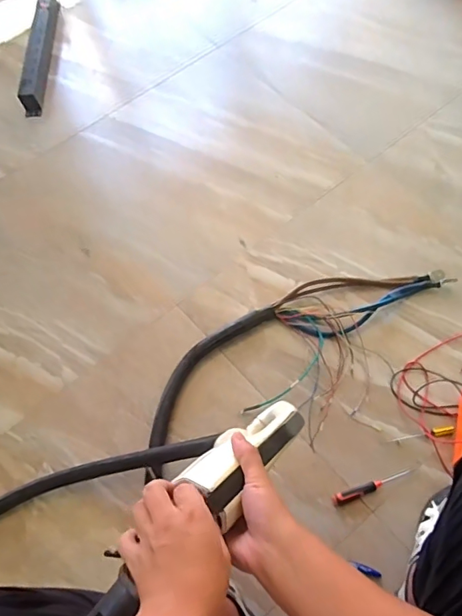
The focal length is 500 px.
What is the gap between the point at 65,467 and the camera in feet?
3.281

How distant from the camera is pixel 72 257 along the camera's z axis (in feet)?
4.137

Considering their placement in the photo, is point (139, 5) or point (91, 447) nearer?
point (91, 447)

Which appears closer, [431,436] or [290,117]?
[431,436]

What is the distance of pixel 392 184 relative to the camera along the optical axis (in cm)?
123.5

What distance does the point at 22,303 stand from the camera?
1.210 metres

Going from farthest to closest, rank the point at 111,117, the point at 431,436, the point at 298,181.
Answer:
the point at 111,117, the point at 298,181, the point at 431,436

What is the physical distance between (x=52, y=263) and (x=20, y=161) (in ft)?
1.248

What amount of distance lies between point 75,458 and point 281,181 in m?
0.818

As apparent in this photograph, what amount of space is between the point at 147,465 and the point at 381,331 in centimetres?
55.1

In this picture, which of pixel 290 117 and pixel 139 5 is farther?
pixel 139 5

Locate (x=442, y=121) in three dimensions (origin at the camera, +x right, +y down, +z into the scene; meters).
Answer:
(0.571, -0.493, 1.384)

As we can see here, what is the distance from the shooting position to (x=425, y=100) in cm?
141.7

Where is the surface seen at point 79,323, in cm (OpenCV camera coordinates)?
(-33.2, 4.1, 115.9)

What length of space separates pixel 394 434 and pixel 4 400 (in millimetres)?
809

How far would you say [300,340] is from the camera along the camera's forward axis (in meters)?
1.065

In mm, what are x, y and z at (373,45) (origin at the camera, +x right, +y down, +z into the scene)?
(423, -756, 1555)

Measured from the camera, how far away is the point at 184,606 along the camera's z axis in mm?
349

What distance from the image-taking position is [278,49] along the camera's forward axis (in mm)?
1666

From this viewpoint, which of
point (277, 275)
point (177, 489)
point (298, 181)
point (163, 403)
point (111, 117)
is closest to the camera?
point (177, 489)

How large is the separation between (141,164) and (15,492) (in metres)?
0.905

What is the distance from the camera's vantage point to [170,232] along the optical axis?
1.249 meters

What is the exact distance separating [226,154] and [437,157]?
55.3 centimetres
